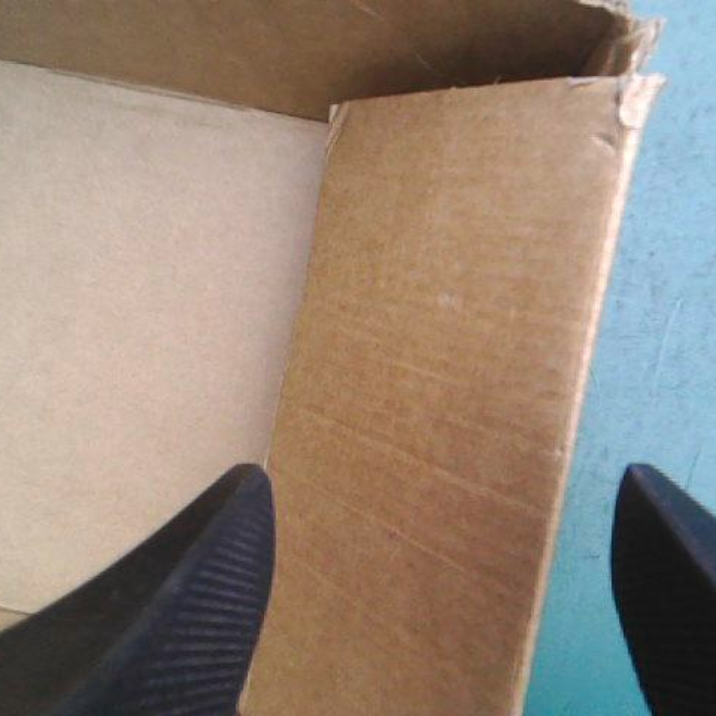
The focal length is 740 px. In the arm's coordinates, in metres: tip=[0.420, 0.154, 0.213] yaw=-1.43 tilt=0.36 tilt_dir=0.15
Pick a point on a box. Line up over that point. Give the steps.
Box: pixel (137, 223)
Spot straight below the gripper: (438, 472)
Error right in the picture ≈ -0.099 m
Error up in the picture ≈ 0.064 m
Picture right, in the arm's axes = (cos(yaw), sin(yaw)) = (cos(-1.43), sin(-1.43)) = (0.140, -0.990)
Picture up, in the arm's axes = (-sin(yaw), cos(yaw)) = (0.990, 0.140)
Move = error right · picture right + error up · picture up = -0.099 · (0.140, -0.990) + 0.064 · (0.990, 0.140) = (0.049, 0.107) m
Goal = tip + move = (0.420, 0.154) + (0.049, 0.107) = (0.469, 0.261) m
Distance to move = √(0.049² + 0.107²) = 0.118 m
Lined up already (within 0.02 m)? 0.118 ≥ 0.02, so no
